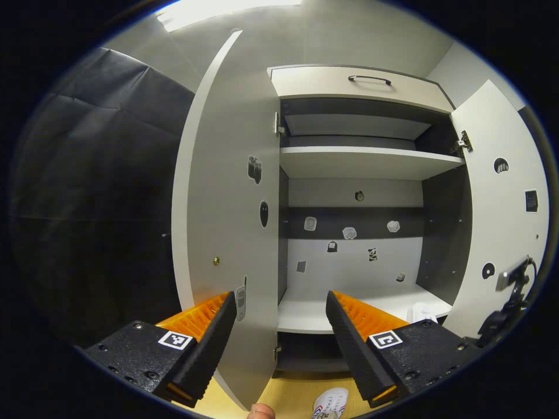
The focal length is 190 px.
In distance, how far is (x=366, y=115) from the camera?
47.8 cm

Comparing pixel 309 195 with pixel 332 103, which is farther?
pixel 309 195

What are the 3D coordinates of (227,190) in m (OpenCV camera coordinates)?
(-0.051, -0.021, 0.175)

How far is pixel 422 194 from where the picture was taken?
0.528 metres

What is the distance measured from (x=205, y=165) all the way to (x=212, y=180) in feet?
0.055

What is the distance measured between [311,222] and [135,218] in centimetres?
67.3

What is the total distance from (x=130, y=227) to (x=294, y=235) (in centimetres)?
62.5

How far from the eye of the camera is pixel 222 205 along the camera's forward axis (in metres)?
0.166

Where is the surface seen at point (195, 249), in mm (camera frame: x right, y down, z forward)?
(-62, 33, 124)

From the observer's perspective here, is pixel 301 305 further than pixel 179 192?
Yes

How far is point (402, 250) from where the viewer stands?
54.0 centimetres

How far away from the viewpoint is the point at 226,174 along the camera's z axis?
0.571ft

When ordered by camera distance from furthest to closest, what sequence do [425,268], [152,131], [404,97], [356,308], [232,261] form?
[152,131] → [425,268] → [404,97] → [232,261] → [356,308]

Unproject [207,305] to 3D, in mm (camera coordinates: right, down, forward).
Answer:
(-55, 81, 115)

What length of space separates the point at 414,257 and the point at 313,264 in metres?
0.385

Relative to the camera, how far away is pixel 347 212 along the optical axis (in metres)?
0.586

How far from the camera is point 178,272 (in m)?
0.115

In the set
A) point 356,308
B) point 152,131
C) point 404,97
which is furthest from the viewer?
point 152,131

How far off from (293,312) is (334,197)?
1.377 ft

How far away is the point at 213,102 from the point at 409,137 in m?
0.726

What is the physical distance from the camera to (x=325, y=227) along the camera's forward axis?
0.599 metres

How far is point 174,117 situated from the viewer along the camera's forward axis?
79.0cm

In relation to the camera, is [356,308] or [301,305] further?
[301,305]
